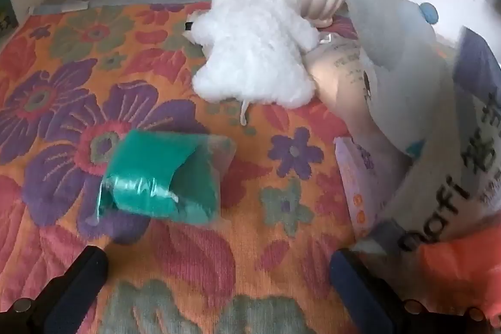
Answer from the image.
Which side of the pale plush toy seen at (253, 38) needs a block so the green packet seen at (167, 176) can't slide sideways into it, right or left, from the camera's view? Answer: left
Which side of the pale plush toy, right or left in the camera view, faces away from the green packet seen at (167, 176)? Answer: right
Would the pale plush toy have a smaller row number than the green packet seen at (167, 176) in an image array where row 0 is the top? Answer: yes
